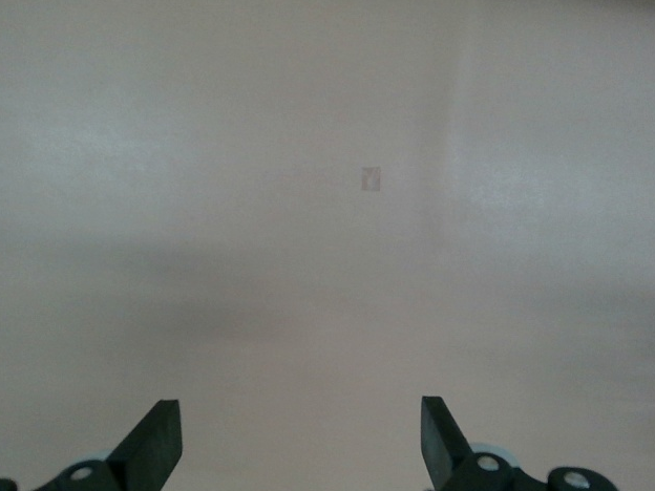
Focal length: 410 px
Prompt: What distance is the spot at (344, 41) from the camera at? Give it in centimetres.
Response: Somewhere near 50.9 centimeters.

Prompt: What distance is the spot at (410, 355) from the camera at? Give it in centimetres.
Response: Somewhere near 53.3 centimeters.

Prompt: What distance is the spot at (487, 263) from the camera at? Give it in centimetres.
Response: Somewhere near 52.3 centimeters.

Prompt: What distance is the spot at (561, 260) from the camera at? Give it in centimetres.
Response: Somewhere near 52.0 centimeters.

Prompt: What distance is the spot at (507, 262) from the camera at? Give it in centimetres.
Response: Somewhere near 52.2 centimeters.

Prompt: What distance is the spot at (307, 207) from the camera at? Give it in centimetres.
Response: Somewhere near 52.4 centimeters.

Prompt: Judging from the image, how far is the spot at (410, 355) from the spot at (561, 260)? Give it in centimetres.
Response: I get 22.9 centimeters.

